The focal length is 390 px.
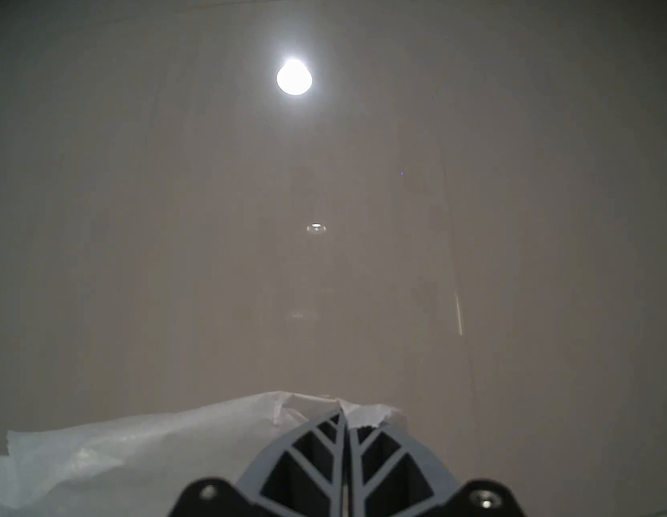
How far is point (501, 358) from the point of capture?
29.5 centimetres

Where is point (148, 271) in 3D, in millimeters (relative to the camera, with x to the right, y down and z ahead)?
(-162, 9, 337)

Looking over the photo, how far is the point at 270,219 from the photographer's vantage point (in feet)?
1.160

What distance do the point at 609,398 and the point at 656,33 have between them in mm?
529

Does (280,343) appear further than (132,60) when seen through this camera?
No

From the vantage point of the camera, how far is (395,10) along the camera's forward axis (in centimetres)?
46.9

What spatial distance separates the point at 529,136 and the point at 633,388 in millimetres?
257

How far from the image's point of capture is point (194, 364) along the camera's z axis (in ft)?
0.990

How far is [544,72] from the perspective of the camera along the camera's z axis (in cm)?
42.2

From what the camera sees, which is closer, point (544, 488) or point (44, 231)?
point (544, 488)

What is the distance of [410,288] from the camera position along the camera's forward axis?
12.69 inches

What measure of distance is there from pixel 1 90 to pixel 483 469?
0.694m

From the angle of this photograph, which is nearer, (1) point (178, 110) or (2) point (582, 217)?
(2) point (582, 217)

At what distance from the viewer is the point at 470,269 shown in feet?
1.074

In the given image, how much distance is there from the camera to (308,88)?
41.7 centimetres

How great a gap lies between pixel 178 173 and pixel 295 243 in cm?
13.9

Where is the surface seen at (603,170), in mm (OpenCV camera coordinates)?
(270, -93, 367)
